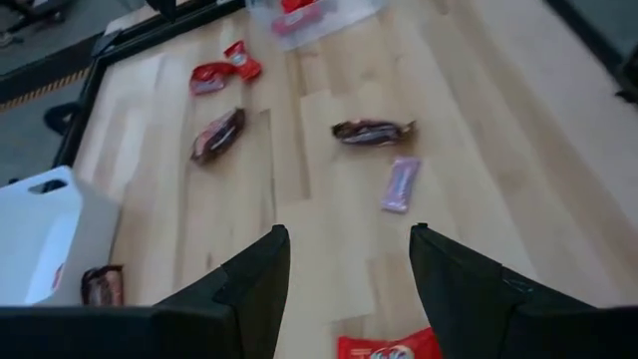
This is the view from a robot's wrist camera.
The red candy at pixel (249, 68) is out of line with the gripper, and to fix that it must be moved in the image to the right.
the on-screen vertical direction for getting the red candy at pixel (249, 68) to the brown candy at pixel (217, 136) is down
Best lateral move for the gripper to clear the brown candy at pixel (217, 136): right.
